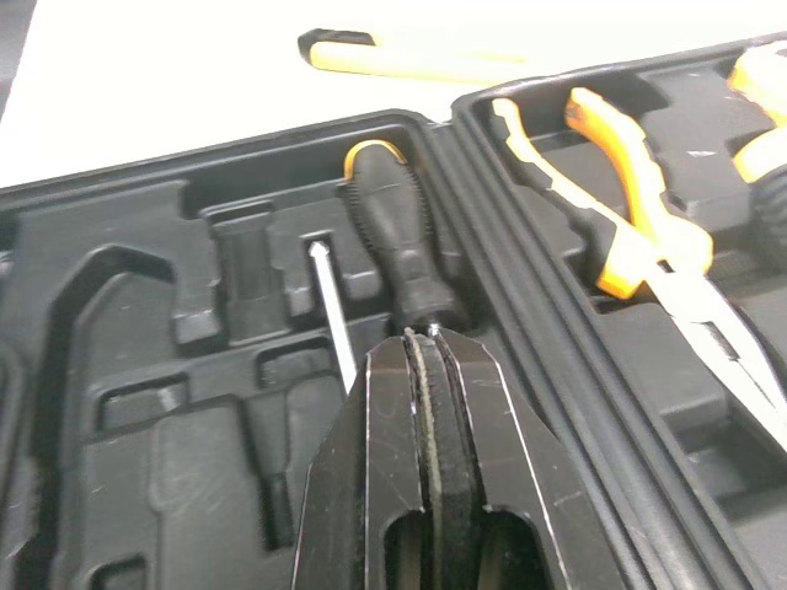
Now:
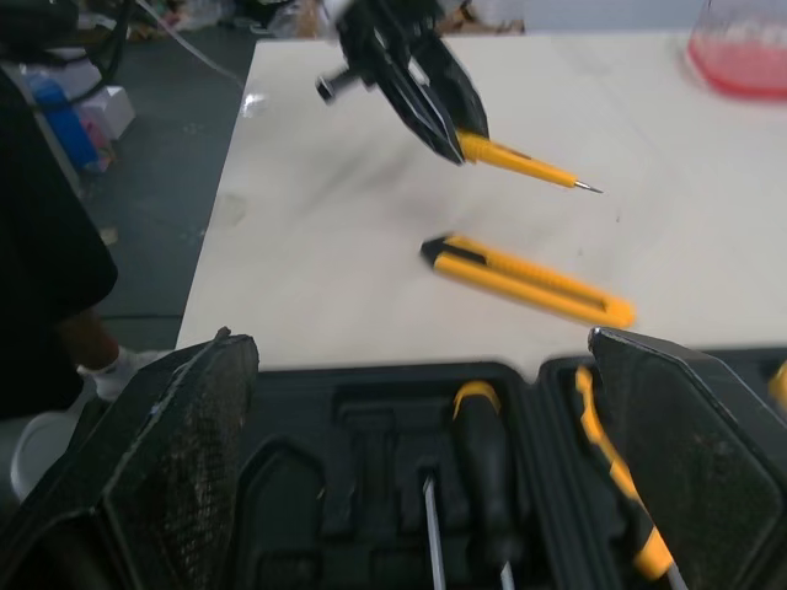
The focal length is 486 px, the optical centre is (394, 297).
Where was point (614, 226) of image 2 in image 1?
out of view
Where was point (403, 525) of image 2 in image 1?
[294, 312]
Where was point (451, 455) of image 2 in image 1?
[348, 221]
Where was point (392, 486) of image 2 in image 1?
[275, 274]
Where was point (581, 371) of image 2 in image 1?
[499, 99]
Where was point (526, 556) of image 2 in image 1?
[463, 310]
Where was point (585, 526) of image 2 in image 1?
[532, 250]
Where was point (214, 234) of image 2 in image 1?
[24, 80]
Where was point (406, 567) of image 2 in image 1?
[306, 361]
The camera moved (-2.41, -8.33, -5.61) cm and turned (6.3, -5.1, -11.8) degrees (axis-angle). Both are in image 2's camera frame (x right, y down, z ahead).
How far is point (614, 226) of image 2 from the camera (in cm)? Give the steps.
Match in image 1: out of view, so can't triangulate
Estimated depth ~ 37.0 cm
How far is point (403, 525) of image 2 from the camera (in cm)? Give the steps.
Match in image 1: (294, 312)
Lens distortion: small
Without the rotation = (294, 312) rotated by (-6.3, 5.1, 11.8) degrees = (331, 349)
Shift in y = 349 - 525 = -176 px
Pixels from centre = 349 - 297 = 52 px
Depth = (focal length * move down - pixels from centre * move ahead) / shift = (486 * (-8.33) - 52 * (-5.61)) / (-176) = (-4048.38 - (-291.72)) / (-176) = -3756.66 / (-176) = 21.3 cm
